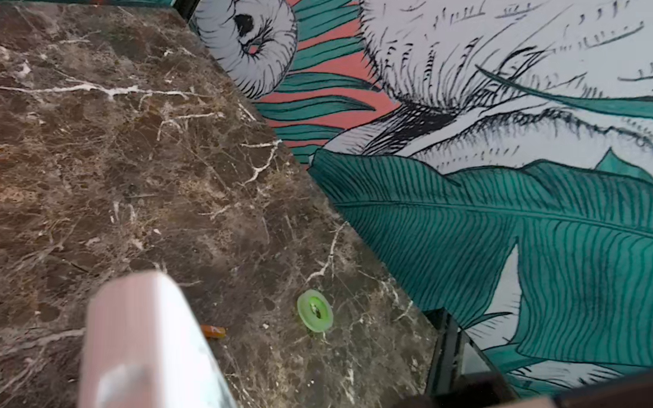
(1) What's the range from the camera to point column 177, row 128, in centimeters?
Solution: Somewhere near 52.4 centimeters.
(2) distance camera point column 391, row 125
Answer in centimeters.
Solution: About 73.1 centimeters.
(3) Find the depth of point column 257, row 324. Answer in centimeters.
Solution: About 43.2 centimeters from the camera.
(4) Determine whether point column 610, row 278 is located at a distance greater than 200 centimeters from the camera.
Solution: no
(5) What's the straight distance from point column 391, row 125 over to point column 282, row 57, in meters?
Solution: ~0.227 meters
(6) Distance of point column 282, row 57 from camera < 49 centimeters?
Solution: no
